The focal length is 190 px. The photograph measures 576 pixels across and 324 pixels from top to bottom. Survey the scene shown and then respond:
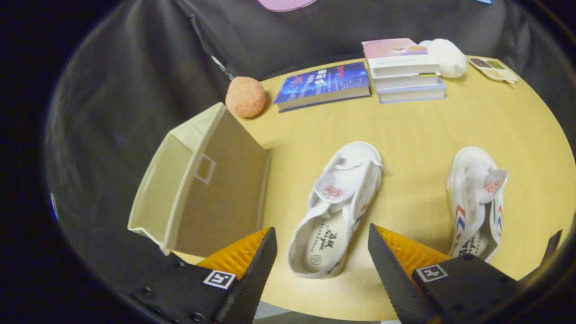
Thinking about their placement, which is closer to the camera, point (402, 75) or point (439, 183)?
point (439, 183)

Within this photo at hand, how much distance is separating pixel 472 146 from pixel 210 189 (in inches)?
17.50

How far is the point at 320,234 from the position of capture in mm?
220

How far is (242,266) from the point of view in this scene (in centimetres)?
8.7

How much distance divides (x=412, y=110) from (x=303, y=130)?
25.4 cm

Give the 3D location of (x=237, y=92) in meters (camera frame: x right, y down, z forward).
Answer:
(-0.172, -0.250, 0.549)

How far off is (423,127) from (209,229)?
415 millimetres

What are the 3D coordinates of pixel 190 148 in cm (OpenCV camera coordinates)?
(-24.6, -3.6, 42.5)

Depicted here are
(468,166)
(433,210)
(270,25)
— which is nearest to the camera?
(468,166)

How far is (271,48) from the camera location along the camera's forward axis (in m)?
0.716

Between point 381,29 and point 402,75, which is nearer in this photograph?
point 402,75

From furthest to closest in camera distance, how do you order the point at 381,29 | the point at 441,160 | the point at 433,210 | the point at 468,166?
the point at 381,29 → the point at 441,160 → the point at 433,210 → the point at 468,166

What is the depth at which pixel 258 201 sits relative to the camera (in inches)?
13.85

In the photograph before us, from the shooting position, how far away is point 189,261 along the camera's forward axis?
0.331 meters

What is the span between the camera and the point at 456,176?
171 mm

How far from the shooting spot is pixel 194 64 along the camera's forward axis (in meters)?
0.695

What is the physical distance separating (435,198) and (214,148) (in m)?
0.347

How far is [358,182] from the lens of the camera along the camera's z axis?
8.55 inches

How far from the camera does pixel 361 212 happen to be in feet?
0.702

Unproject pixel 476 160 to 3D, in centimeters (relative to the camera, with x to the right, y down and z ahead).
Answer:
(25.1, -0.1, 15.6)

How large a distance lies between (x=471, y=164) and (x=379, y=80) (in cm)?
28.1

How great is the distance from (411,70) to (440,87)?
82 millimetres

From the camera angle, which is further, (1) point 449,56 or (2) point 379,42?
(2) point 379,42
